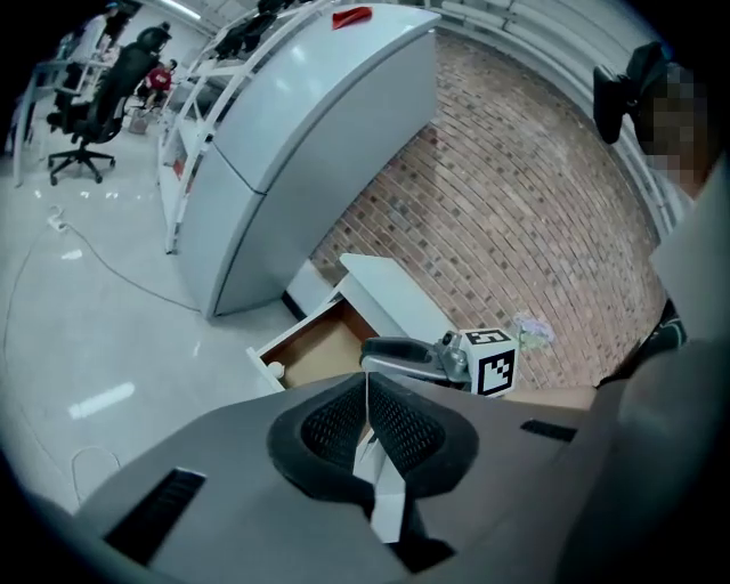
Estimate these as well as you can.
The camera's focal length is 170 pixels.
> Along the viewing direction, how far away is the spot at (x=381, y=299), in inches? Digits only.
14.2
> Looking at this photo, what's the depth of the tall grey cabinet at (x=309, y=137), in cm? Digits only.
40.5
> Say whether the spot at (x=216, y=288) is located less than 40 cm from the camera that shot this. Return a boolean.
false
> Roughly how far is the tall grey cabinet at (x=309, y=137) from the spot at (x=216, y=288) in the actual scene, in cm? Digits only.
68.5
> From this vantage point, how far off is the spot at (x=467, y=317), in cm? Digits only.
88.5
